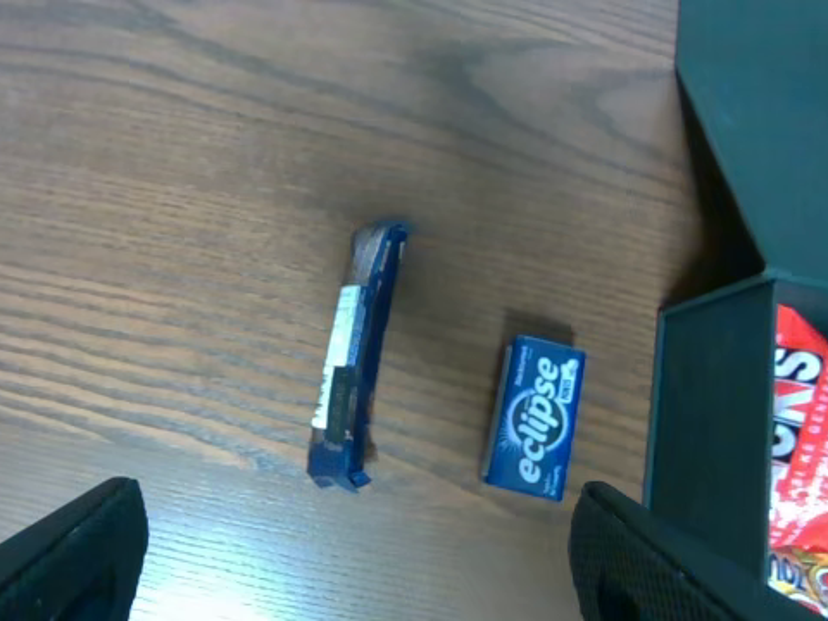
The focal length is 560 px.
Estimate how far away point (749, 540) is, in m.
0.22
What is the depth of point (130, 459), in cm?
28.5
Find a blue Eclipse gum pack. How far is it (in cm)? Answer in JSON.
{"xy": [528, 451], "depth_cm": 27.5}
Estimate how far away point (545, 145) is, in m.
0.34
